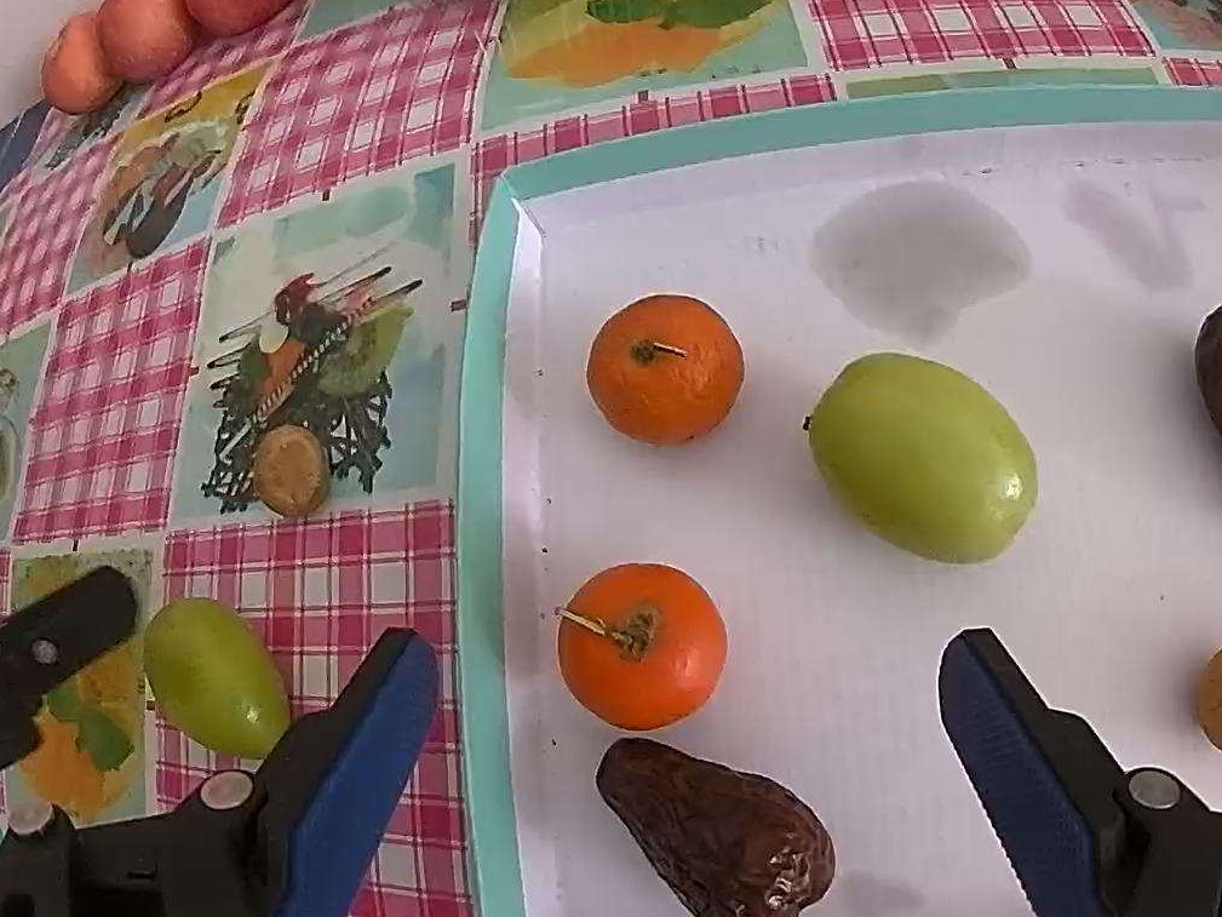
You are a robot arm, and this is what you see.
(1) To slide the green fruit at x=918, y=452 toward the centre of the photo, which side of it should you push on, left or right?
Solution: Right
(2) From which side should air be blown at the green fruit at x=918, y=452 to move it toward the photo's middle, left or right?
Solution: Right
